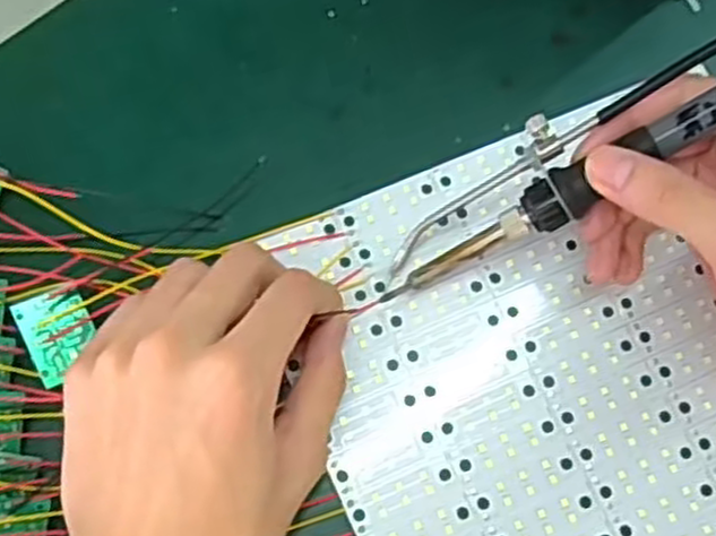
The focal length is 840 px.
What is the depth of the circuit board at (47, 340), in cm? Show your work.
Edge pixels: (24, 299), (60, 387)
Actual span ≈ 3.7 cm
Span in pixels = √((60 − 24)² + (387 − 299)²) = 95 px
Distance from the camera = focal length × actual span / span in pixels = 840 × 3.7 / 95 = 32.7 cm
